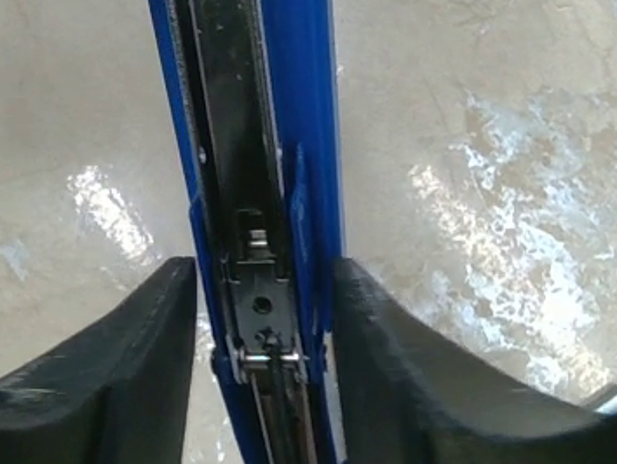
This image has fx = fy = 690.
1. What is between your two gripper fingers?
A long, narrow object that looks like an opened stapler is between them.
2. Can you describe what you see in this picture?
A long object that looks like an opened stapler, with a metal channel inside its casing, is between two dark gripper fingers above a shiny, mottled surface.
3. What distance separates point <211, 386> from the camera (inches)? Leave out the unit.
11.7
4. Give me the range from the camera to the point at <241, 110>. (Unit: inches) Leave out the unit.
4.6
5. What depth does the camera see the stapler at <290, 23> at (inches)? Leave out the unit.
4.8
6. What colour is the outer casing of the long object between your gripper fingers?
The casing is blue.
